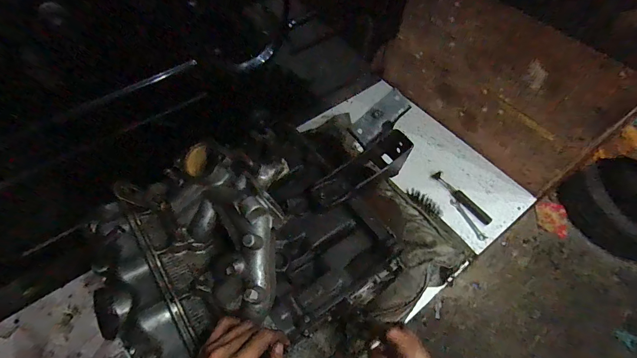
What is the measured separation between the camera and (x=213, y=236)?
45.0cm

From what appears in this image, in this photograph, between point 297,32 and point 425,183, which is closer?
point 297,32

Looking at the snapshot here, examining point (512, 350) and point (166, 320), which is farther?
point (512, 350)

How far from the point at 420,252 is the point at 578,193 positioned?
4.098 ft

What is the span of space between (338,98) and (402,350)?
0.740 meters

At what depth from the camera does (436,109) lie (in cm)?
94.7

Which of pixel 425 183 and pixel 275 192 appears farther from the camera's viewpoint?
pixel 425 183

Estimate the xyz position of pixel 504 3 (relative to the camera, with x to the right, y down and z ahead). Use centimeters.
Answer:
(38.0, -36.1, 67.9)

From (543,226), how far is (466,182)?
0.972 metres

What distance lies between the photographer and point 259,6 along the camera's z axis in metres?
0.614

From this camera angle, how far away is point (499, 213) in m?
0.810

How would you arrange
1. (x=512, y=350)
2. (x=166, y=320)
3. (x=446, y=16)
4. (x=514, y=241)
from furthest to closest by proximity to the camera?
(x=514, y=241), (x=512, y=350), (x=446, y=16), (x=166, y=320)

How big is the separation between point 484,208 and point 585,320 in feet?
3.287

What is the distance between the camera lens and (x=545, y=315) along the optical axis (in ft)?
4.304

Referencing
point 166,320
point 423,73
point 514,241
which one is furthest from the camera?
point 514,241

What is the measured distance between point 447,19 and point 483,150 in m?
0.349

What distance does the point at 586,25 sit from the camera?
1.940ft

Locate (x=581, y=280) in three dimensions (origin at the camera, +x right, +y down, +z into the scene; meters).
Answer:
(1.140, 0.441, 1.435)

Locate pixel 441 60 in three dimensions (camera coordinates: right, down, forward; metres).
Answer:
(0.317, -0.308, 0.851)

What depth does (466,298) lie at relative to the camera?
4.320 feet

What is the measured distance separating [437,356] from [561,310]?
0.580 m

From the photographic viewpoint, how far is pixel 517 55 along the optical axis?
70.4cm

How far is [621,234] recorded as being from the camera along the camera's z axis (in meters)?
1.402
